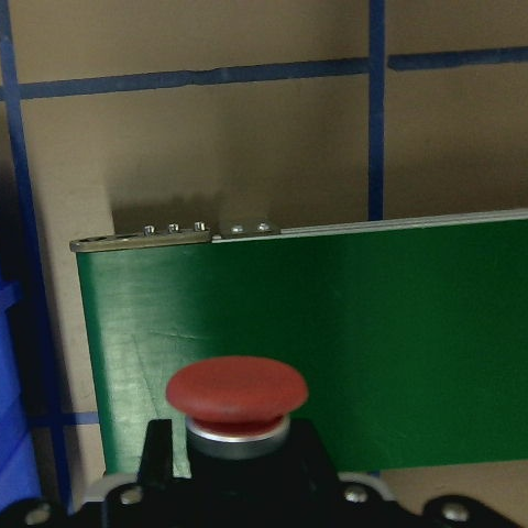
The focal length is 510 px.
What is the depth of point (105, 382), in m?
0.307
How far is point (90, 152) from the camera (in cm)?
34.7
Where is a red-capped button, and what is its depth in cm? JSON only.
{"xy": [230, 389], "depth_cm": 14.5}
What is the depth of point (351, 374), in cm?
30.2
